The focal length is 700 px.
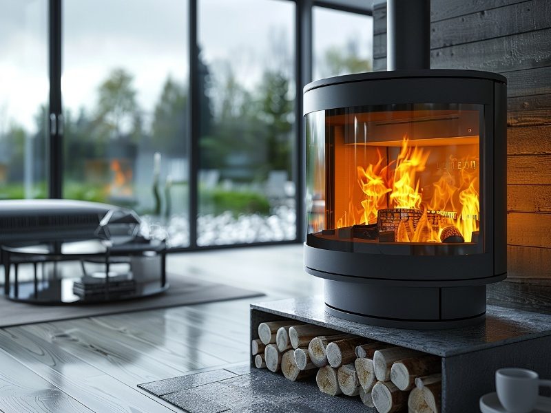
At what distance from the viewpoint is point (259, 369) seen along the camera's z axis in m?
2.47

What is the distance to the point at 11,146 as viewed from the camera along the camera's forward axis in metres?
5.20

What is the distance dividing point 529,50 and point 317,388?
139 centimetres

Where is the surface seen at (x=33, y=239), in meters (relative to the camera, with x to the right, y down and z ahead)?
(-1.50, 0.21, 4.32)

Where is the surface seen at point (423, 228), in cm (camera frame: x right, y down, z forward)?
(46, 7, 219)

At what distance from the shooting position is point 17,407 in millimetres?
2062

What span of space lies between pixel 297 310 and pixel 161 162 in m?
3.65

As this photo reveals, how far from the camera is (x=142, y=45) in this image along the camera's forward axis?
5664 millimetres

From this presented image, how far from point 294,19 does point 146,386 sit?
497 cm

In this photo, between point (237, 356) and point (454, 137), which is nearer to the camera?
point (454, 137)

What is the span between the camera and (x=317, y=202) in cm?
237

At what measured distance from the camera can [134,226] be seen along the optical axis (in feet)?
13.0

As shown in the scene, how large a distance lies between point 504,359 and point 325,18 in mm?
5217

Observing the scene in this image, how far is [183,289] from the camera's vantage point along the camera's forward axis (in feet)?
13.5

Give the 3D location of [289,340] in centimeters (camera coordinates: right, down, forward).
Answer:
(5, 45, 235)

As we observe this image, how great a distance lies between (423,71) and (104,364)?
1.51 metres

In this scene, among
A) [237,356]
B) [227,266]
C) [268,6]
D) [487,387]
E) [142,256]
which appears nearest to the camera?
[487,387]

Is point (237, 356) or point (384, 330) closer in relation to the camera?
point (384, 330)

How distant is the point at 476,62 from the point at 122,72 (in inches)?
140

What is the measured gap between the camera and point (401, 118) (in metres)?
2.17

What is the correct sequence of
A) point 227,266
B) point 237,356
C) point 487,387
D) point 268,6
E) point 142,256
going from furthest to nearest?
point 268,6, point 227,266, point 142,256, point 237,356, point 487,387

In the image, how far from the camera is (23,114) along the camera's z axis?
5.22 meters

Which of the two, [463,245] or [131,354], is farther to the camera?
[131,354]
